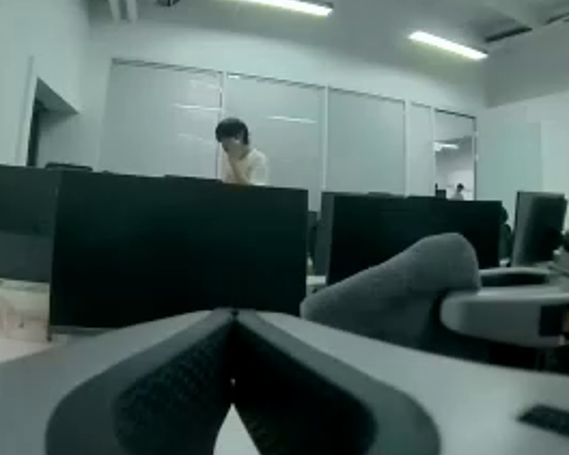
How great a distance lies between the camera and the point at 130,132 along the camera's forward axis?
2.78m

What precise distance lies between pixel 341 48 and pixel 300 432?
406.7cm

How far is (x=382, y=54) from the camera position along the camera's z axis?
3705mm

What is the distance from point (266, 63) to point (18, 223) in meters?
3.03

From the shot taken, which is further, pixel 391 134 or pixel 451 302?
pixel 391 134

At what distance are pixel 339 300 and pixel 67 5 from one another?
2.83 m

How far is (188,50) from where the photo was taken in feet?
9.35

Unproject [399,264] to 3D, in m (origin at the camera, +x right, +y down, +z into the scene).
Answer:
(0.076, 0.026, 0.220)

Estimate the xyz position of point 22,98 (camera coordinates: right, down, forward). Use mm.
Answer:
(-1508, -688, 1397)

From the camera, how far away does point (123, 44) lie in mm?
2595

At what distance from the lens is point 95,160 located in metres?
2.70

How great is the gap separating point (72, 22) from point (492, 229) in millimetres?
3039

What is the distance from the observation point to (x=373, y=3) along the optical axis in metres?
3.54

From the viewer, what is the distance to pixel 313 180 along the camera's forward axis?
3.55 meters

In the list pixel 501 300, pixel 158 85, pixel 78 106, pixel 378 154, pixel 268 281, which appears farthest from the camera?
pixel 378 154

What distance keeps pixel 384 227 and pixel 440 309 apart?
2.180ft

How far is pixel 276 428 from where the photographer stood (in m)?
0.10

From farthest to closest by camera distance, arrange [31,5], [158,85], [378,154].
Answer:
[378,154] → [158,85] → [31,5]

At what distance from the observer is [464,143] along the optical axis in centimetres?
441.4

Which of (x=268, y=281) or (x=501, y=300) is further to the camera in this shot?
(x=268, y=281)

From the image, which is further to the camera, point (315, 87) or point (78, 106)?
point (315, 87)

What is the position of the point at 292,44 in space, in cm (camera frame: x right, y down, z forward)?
(13.6, -201.5, 324.5)

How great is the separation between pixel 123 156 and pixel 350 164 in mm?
2464
